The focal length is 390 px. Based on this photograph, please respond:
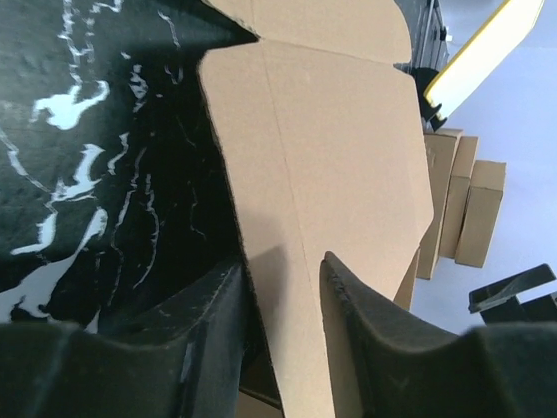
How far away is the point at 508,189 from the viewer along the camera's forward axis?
835 millimetres

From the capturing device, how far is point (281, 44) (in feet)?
0.559

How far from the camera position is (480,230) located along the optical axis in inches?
27.28

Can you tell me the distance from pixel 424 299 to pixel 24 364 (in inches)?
38.13

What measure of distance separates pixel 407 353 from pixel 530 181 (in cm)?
94.1

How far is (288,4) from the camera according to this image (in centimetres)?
17.8

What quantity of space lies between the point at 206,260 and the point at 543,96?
0.901 m

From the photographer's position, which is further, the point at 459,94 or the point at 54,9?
the point at 459,94

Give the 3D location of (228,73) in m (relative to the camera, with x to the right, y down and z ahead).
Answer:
(-0.016, -0.044, 0.126)

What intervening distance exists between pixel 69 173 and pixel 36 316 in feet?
0.131

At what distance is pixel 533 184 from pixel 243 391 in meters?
0.838

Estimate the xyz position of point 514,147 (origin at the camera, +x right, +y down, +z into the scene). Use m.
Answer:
(0.511, -0.133, 0.828)

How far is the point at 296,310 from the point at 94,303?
72 mm

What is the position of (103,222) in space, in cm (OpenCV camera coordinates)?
(-5.4, 0.4, 12.1)

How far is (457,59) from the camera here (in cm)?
45.3

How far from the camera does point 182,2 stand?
0.436 ft

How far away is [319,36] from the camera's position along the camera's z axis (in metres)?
0.209

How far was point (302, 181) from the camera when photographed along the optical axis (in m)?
0.171

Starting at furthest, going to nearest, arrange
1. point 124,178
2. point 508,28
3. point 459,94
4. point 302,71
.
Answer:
1. point 459,94
2. point 508,28
3. point 302,71
4. point 124,178

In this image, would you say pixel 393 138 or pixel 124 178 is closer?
pixel 124 178

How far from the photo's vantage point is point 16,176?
9.6cm

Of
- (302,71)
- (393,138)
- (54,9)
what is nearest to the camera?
(54,9)

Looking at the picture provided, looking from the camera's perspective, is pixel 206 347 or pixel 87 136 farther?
pixel 87 136
